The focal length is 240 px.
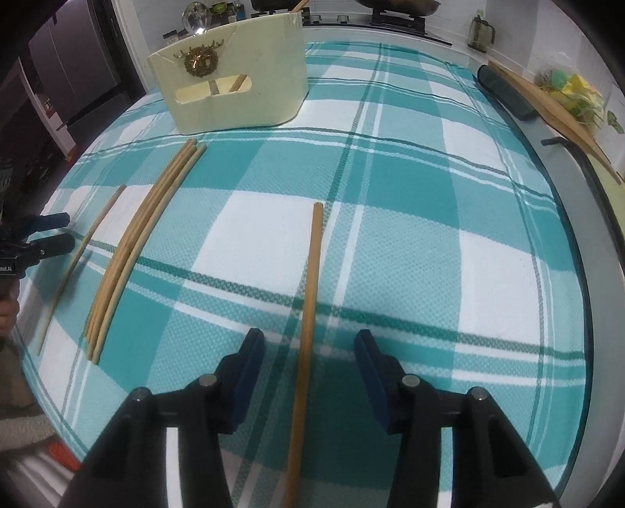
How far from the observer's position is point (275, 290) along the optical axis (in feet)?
0.46

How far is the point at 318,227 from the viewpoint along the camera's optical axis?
0.16 meters

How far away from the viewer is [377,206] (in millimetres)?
162

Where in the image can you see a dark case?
(504, 93)

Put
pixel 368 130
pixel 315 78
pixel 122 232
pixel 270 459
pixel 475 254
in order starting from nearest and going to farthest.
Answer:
pixel 270 459 → pixel 475 254 → pixel 122 232 → pixel 368 130 → pixel 315 78

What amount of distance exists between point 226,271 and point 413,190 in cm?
14.9

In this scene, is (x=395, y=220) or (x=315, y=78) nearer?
(x=395, y=220)

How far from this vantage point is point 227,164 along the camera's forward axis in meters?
0.20

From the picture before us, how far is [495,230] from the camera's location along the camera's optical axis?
14.6 cm

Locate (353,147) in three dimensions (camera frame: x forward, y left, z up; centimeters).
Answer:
(19.5, -4.1, 11.1)

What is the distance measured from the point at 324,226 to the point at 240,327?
0.08 meters

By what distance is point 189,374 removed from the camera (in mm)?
121

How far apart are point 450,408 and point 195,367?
131mm

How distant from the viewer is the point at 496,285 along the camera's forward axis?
0.417ft

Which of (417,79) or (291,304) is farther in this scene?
(417,79)

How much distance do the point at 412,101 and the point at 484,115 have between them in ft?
0.45

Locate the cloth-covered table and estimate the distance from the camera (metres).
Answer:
[449,218], 0.153 metres

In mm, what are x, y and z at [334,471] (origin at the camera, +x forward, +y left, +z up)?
(92, -14, -105)

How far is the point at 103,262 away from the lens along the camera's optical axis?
0.16m
